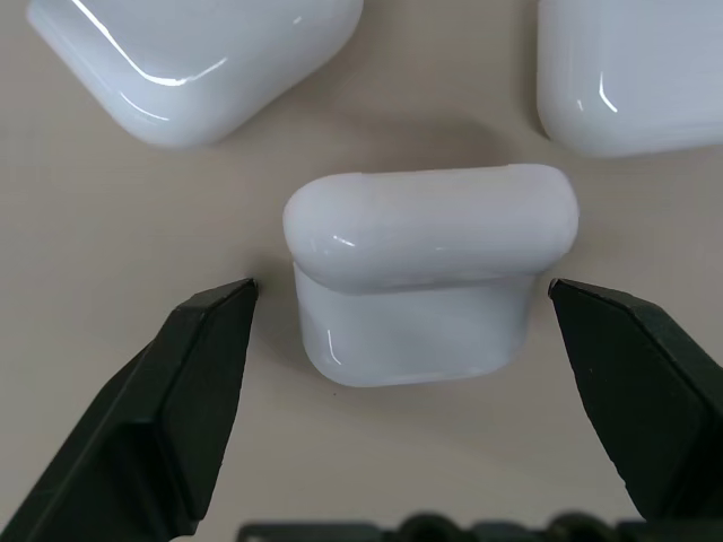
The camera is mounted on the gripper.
For this image, is the camera closer to the surface at x=190, y=299 or not, when compared with the surface at x=497, y=366?
Answer: Yes.
Now find how far the surface at x=214, y=24 is from the surface at x=491, y=42. Reply in plain English.
Answer: In the real scene, the surface at x=491, y=42 and the surface at x=214, y=24 are separated by 5 cm, point to point.
Measure the surface at x=268, y=271 to the surface at x=190, y=299, straight line. Reply in plain English.
Answer: The distance of the surface at x=268, y=271 from the surface at x=190, y=299 is about 2 cm.
Tell me the distance from the camera to the surface at x=214, y=24. Reply in plain English.
Answer: Measured from the camera, the surface at x=214, y=24 is 7 cm away.
Is the distance from the camera to the surface at x=268, y=271 smaller than the distance from the camera to the surface at x=138, y=356?
Answer: No.
how far between the surface at x=497, y=366 and the surface at x=138, y=356
Reply in plain English.
Answer: The estimated distance from the surface at x=138, y=356 to the surface at x=497, y=366 is 8 cm.
